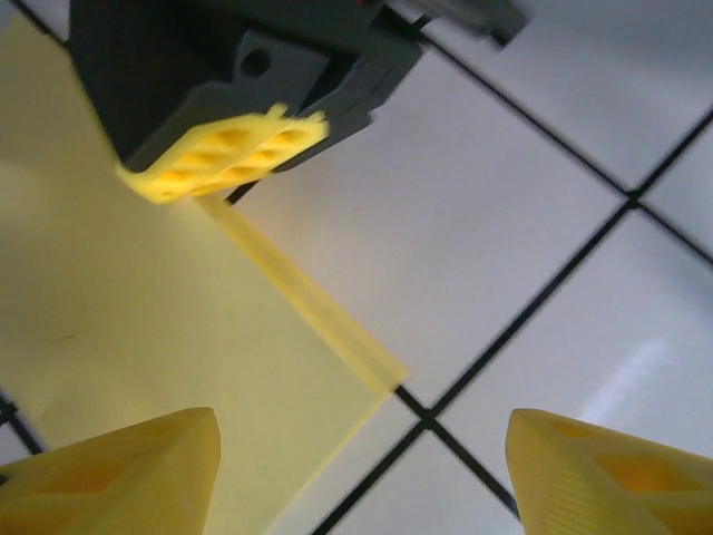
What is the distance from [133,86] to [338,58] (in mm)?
41

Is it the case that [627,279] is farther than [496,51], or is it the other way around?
[496,51]

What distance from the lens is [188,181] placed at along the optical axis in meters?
0.116

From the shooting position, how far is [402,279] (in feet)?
0.485

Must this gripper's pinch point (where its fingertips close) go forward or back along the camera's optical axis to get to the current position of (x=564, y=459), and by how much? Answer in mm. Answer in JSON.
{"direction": "back", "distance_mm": 23}

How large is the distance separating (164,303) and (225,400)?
40 mm

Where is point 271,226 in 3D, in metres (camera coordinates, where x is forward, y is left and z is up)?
(0.155, 0.029, 0.015)

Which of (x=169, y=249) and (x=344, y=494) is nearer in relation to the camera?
(x=344, y=494)

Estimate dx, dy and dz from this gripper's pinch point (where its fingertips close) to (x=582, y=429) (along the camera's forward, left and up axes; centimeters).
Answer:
(-1.5, -4.0, 0.5)

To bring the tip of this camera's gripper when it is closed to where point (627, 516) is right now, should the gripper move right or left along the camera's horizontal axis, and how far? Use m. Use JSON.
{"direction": "right", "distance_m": 0.034}

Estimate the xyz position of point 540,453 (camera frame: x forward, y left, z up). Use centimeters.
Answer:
(7.9, -3.4, -3.3)

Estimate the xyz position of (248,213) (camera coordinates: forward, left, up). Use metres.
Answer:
(0.157, 0.037, 0.020)

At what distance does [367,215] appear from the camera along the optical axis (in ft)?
0.503

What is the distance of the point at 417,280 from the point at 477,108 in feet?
0.220

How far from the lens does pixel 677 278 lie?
141mm

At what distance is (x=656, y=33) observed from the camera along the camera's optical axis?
0.523 feet

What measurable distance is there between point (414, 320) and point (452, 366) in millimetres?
19

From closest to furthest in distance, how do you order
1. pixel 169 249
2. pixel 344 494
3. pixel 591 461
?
pixel 591 461, pixel 344 494, pixel 169 249

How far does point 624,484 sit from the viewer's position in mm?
72

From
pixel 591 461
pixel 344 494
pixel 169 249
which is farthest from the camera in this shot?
pixel 169 249

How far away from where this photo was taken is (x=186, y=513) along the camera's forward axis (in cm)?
7.8

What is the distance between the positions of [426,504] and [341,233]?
0.295 feet

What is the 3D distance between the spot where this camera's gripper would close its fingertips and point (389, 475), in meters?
0.052

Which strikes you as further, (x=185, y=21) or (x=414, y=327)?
(x=414, y=327)

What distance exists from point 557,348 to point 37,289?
0.180m

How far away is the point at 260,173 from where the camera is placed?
0.435ft

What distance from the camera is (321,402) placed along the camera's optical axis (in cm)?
14.1
